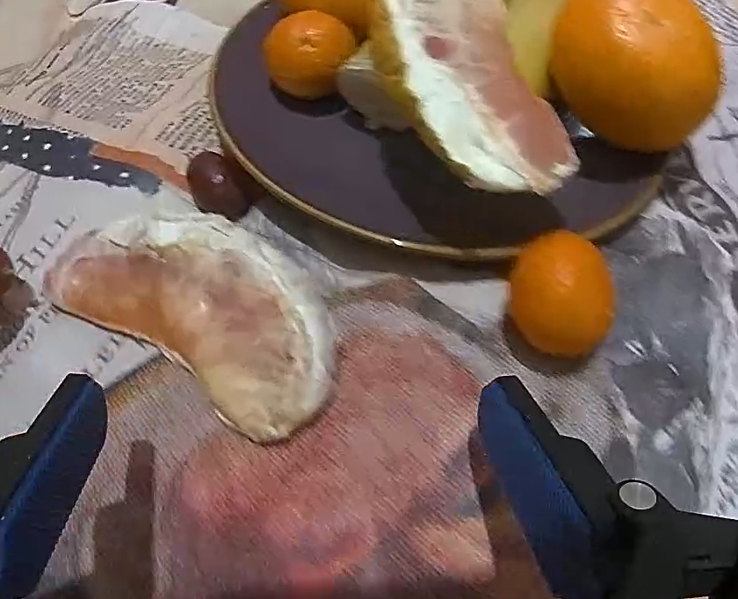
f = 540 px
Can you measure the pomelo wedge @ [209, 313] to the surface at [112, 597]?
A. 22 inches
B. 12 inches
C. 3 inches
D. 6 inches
C
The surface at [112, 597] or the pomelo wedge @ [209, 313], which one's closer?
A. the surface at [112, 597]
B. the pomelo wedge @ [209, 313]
A
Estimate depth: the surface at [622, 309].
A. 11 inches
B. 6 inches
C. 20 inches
B
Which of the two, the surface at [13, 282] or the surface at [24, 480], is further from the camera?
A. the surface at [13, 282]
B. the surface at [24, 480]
A
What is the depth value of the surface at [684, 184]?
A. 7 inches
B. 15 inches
A
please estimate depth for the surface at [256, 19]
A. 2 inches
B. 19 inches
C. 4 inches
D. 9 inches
D
